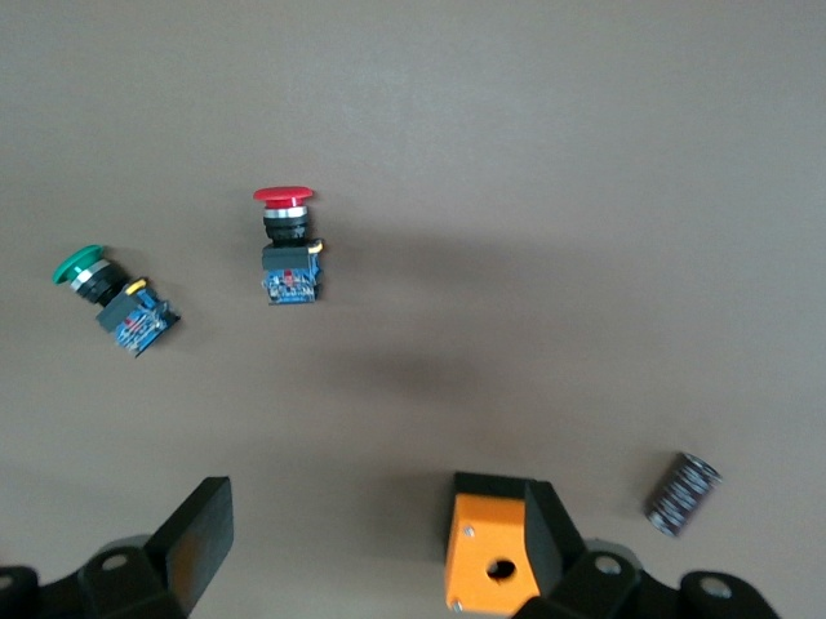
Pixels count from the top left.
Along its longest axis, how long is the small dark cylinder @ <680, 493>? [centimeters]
6.5 cm
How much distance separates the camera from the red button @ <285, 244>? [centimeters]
34.2 cm
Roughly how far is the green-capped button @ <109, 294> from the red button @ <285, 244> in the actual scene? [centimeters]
13.2 cm
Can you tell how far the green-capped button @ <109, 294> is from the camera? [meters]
0.349 m
